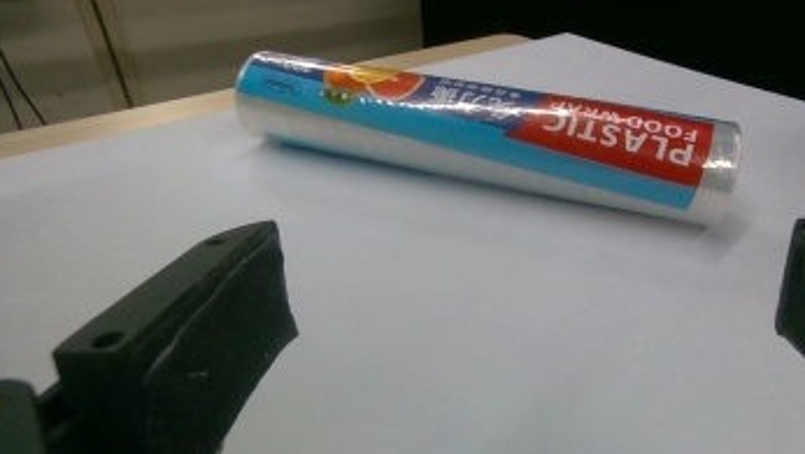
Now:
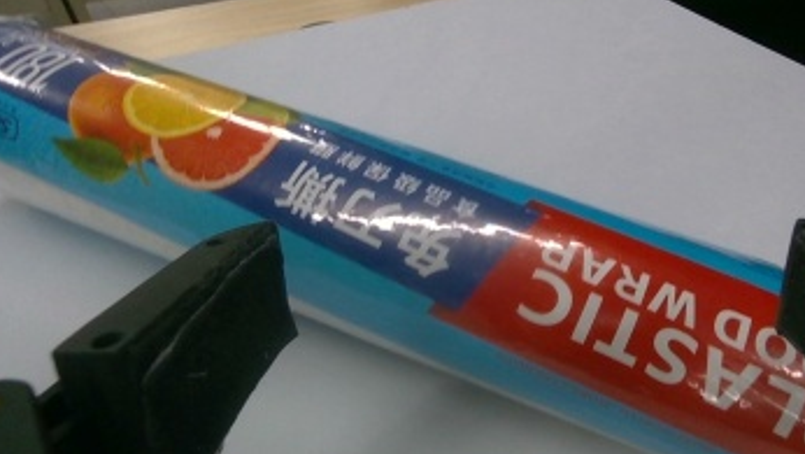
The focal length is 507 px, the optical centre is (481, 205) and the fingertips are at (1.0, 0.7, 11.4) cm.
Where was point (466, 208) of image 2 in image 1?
[514, 95]
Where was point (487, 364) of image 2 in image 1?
[530, 157]
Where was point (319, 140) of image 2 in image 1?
[442, 78]
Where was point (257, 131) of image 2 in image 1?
[413, 77]
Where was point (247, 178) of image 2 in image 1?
[414, 93]
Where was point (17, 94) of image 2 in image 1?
[297, 74]
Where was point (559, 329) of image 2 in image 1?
[561, 131]
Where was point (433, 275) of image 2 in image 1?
[504, 119]
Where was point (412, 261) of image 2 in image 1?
[494, 115]
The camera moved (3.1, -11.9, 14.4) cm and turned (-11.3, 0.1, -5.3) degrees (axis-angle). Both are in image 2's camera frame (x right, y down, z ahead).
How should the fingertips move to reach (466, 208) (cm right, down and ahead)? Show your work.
In image 1: (514, 95)
Lens distortion: small
Without the rotation = (514, 95) rotated by (11.3, -0.1, 5.3) degrees = (531, -12)
Shift in y = -12 - 208 = -220 px
Pixels from centre = -12 - 205 = -217 px
Depth = (focal length * move down - pixels from centre * move ahead) / shift = (507 * (-11.9) - (-217) * 14.4) / (-220) = (-6033.3 - (-3124.8)) / (-220) = -2908.5 / (-220) = 13.2 cm
Right of the camera = (x - centre x) * depth / focal length = (466 - 481) * 13.2 / 507 = -0.4 cm
Down from the camera = (y - centre y) * depth / focal length = (208 - 205) * 13.2 / 507 = 0.1 cm
Offset = (right, down, depth) - fingertips = (-0.4, 0.1, 13.2) - (1.0, 0.7, 11.4) = (-1.4, -0.6, 1.8) cm
Is that point where the fingertips would close? no
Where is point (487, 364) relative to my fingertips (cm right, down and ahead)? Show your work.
In image 1: (530, 157)
Lens distortion: small
Without the rotation = (530, 157) rotated by (11.3, -0.1, 5.3) degrees = (540, 58)
Shift in y = 58 - 364 = -306 px
Pixels from centre = 58 - 205 = -147 px
Depth = (focal length * move down - pixels from centre * move ahead) / shift = (507 * (-11.9) - (-147) * 14.4) / (-306) = (-6033.3 - (-2116.8)) / (-306) = -3916.5 / (-306) = 12.8 cm
Right of the camera = (x - centre x) * depth / focal length = (487 - 481) * 12.8 / 507 = 0.2 cm
Down from the camera = (y - centre y) * depth / focal length = (364 - 205) * 12.8 / 507 = 4.0 cm
Offset = (right, down, depth) - fingertips = (0.2, 4.0, 12.8) - (1.0, 0.7, 11.4) = (-0.8, 3.3, 1.4) cm
Is that point where the fingertips would close? no
